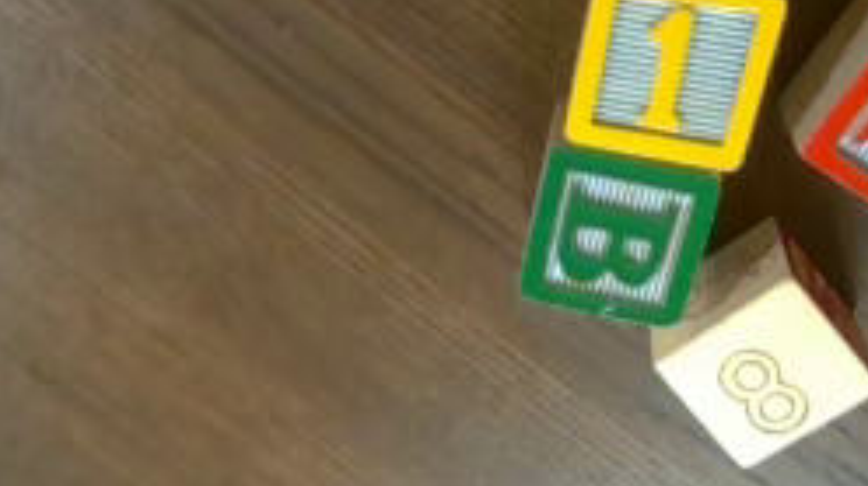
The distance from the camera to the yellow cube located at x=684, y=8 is 179 millimeters.
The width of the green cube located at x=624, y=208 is 29 millimeters.
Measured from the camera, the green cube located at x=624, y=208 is 196 millimeters away.
